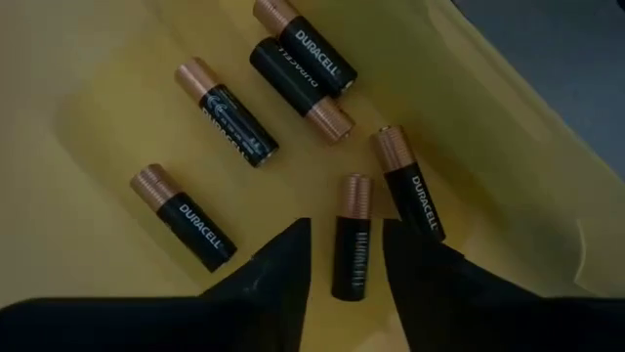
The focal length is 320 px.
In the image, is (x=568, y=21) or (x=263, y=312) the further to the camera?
(x=568, y=21)

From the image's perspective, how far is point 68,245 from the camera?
13.4 cm

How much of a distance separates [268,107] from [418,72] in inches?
2.50

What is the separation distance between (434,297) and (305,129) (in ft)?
0.274

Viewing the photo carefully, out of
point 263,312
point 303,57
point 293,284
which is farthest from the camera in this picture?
point 303,57

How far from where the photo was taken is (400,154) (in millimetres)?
119

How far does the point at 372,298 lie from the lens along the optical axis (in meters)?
0.133

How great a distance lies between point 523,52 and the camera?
5.06 inches

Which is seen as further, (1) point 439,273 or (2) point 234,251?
(2) point 234,251

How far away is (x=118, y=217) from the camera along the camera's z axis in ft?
0.438

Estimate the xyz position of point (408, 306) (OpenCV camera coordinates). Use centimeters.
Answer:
(2.4, 3.3, 8.2)

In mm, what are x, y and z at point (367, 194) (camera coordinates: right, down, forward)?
(20, 6, 121)

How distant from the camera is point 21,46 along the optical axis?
0.134 metres

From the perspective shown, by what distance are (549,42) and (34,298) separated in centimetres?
23.9

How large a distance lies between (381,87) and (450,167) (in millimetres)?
42

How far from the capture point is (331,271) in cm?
13.2

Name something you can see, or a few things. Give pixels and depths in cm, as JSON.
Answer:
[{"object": "yellow bin", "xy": [89, 68], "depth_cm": 13.3}]

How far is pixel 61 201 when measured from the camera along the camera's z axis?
13.4 centimetres
